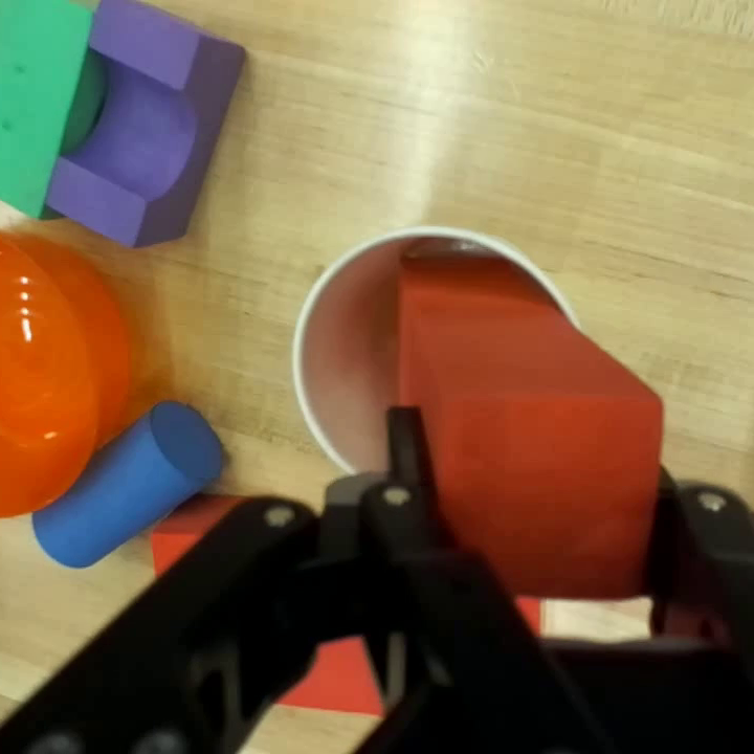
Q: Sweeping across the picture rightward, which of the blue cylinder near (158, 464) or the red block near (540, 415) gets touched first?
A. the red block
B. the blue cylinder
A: B
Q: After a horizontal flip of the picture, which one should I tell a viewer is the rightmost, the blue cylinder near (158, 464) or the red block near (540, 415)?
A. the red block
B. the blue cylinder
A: B
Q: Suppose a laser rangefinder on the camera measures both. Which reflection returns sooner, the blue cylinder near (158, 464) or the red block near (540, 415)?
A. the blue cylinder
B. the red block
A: B
